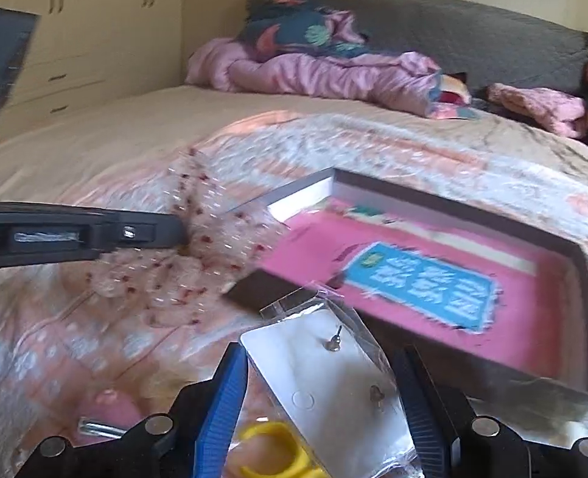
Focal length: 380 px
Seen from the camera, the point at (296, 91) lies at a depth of 5 ft.
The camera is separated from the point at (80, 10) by 6 ft.
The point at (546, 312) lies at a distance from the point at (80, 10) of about 9 ft.
